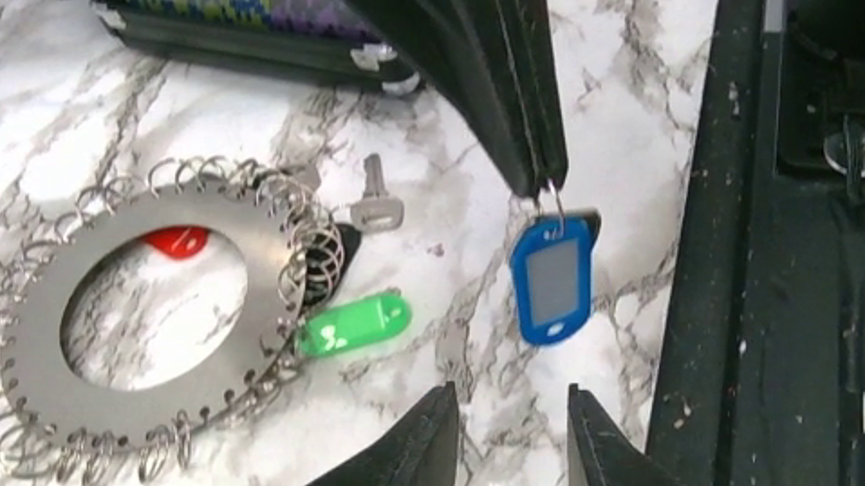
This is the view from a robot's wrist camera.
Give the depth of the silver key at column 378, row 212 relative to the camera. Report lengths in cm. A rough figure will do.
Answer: Looks like 34 cm.
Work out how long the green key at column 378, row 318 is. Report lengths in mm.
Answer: Approximately 48 mm.
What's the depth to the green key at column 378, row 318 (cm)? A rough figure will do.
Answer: Looks like 30 cm.
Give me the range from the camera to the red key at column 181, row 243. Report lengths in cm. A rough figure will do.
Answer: Around 34 cm.
